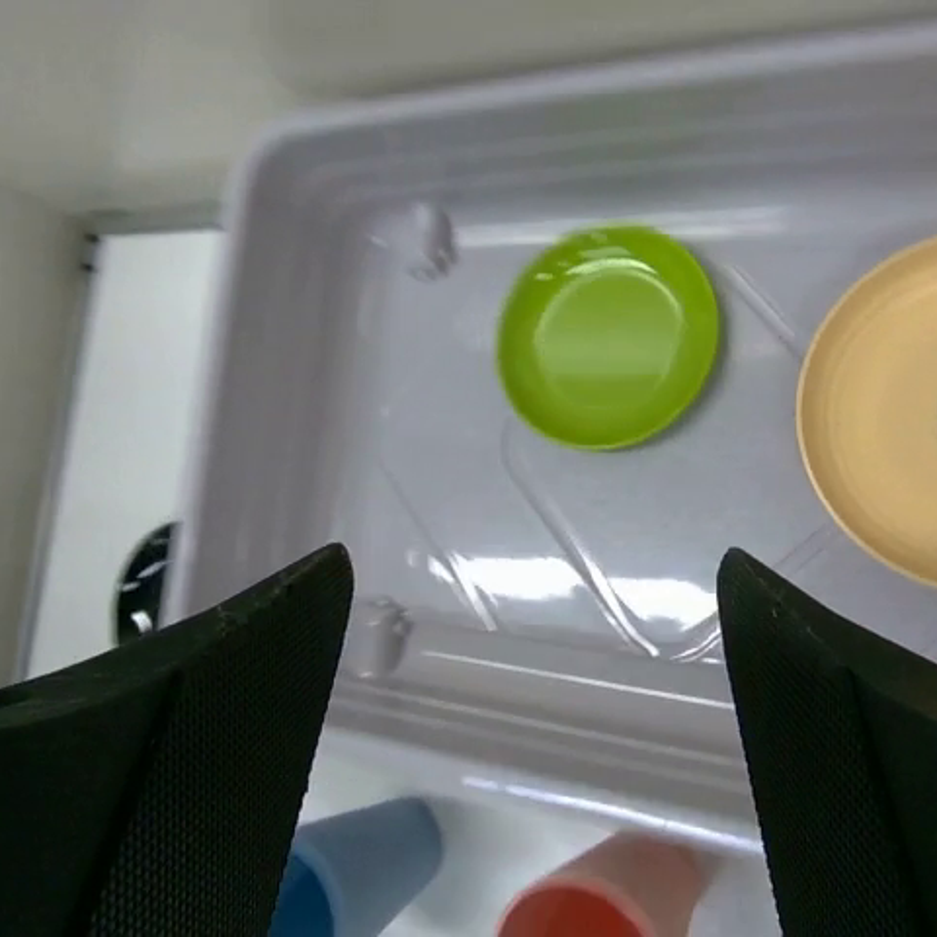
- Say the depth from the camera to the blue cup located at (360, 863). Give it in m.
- 0.427 m
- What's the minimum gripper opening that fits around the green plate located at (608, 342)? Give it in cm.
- 14.8 cm
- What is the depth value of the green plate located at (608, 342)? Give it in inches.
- 20.0 in
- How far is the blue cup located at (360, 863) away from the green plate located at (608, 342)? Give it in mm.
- 346 mm
